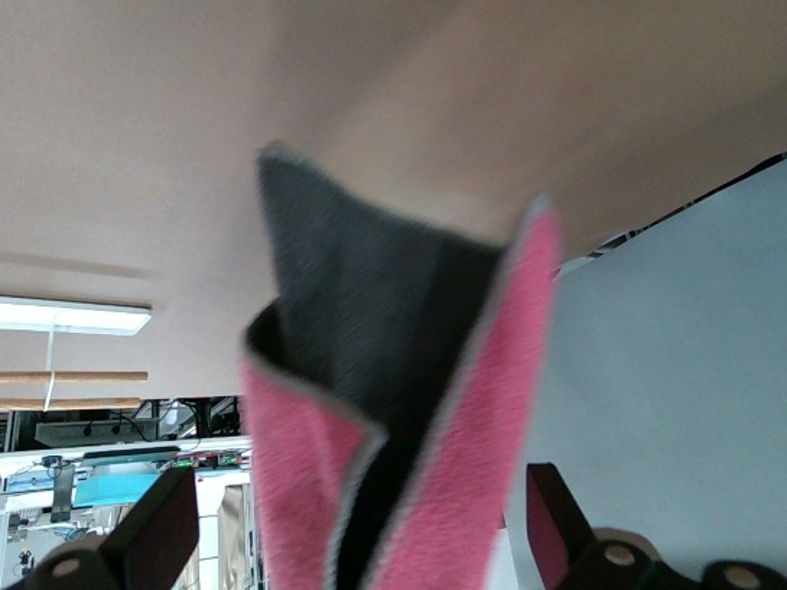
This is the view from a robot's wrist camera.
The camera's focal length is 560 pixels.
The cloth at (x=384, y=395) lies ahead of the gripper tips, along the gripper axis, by 1.6 inches.
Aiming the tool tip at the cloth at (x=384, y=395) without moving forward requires 0.2 inches right and 0.3 inches up.
